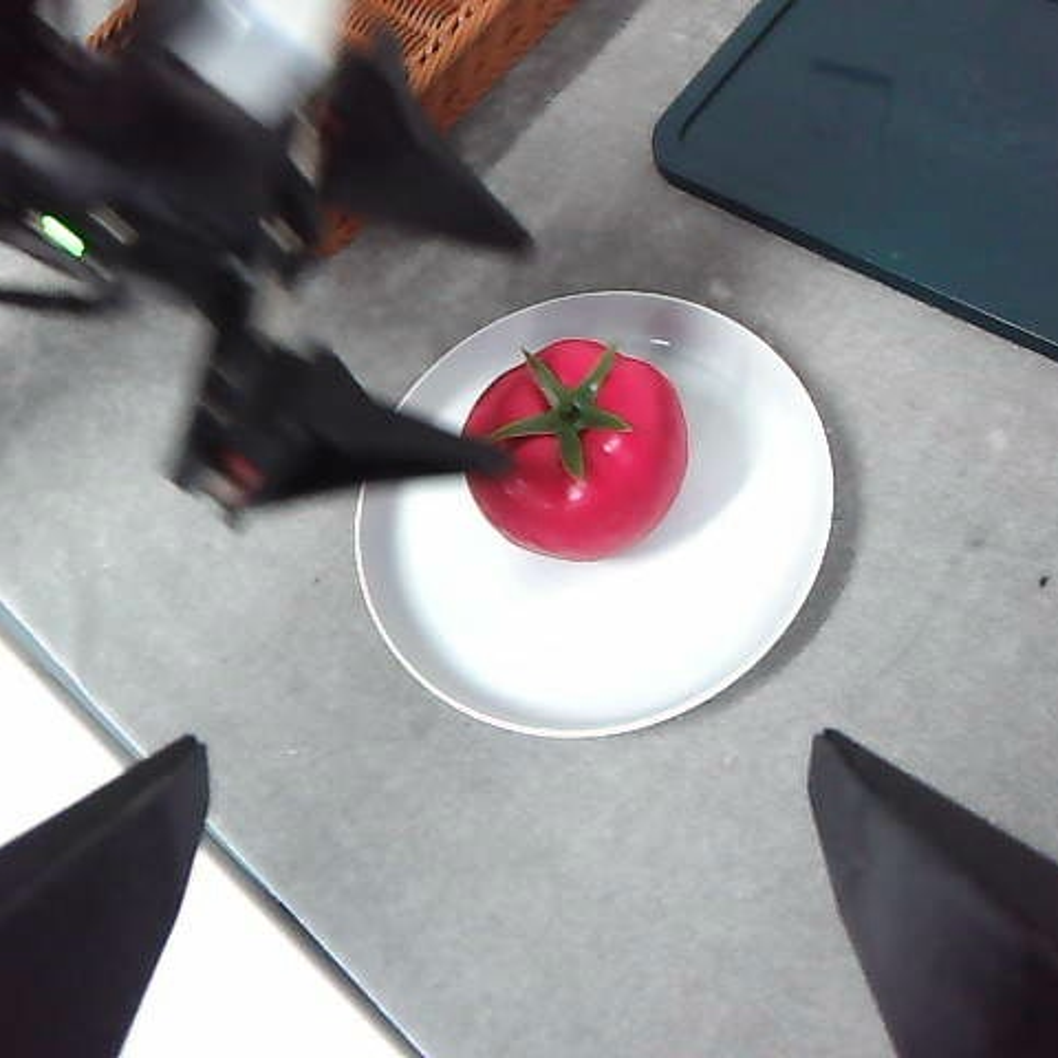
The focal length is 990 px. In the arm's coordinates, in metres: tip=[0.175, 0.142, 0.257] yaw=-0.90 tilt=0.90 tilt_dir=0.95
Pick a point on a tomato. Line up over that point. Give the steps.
Tomato: pixel (587, 419)
Going straight down, the gripper lands at: (738, 942)
Gap right in the image ≈ -0.027 m
Gap up in the image ≈ 0.158 m
Image right, in the arm's axes = (cos(yaw), sin(yaw)) = (cos(-0.90), sin(-0.90)) = (0.622, -0.783)
Image up, in the arm's axes = (-sin(yaw), cos(yaw)) = (0.783, 0.622)
Move = gap right × image right + gap up × image up = -0.027 × (0.622, -0.783) + 0.158 × (0.783, 0.622) = (0.107, 0.119) m
Goal = tip + move = (0.175, 0.142) + (0.107, 0.119) = (0.282, 0.261) m
Distance to move = √(0.107² + 0.119²) = 0.160 m
Lined up already (within 0.02 m)? 0.160 ≥ 0.02, so no
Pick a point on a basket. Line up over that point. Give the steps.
Basket: pixel (459, 45)
Going straight down, the gripper lands at: (738, 942)
Gap right in the image ≈ -0.076 m
Gap up in the image ≈ 0.354 m
Image right, in the arm's axes = (cos(yaw), sin(yaw)) = (cos(-0.90), sin(-0.90)) = (0.622, -0.783)
Image up, in the arm's axes = (-sin(yaw), cos(yaw)) = (0.783, 0.622)
Move = gap right × image right + gap up × image up = -0.076 × (0.622, -0.783) + 0.354 × (0.783, 0.622) = (0.230, 0.280) m
Goal = tip + move = (0.175, 0.142) + (0.230, 0.280) = (0.405, 0.422) m
Distance to move = √(0.230² + 0.280²) = 0.362 m
Lined up already (within 0.02 m)? 0.362 ≥ 0.02, so no
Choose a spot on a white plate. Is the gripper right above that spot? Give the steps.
White plate: pixel (543, 644)
Going straight down, the gripper lands at: (738, 942)
Gap right in the image ≈ -0.061 m
Gap up in the image ≈ 0.105 m
Image right, in the arm's axes = (cos(yaw), sin(yaw)) = (cos(-0.90), sin(-0.90)) = (0.622, -0.783)
Image up, in the arm's axes = (-sin(yaw), cos(yaw)) = (0.783, 0.622)
Move = gap right × image right + gap up × image up = -0.061 × (0.622, -0.783) + 0.105 × (0.783, 0.622) = (0.044, 0.113) m
Goal = tip + move = (0.175, 0.142) + (0.044, 0.113) = (0.219, 0.255) m
Distance to move = √(0.044² + 0.113²) = 0.121 m
Lined up (within 0.02 m)? 0.121 ≥ 0.02, so no
